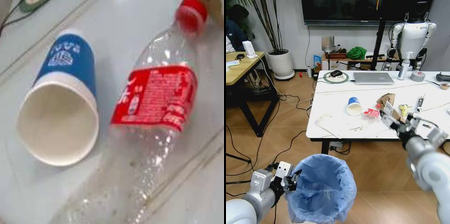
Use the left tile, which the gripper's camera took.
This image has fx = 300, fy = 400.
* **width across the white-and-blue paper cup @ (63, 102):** 7.4 cm
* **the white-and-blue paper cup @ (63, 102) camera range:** 32.8 cm
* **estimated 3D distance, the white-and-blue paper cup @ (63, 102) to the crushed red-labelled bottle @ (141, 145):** 10.9 cm
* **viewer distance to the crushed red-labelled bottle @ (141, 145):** 24.8 cm
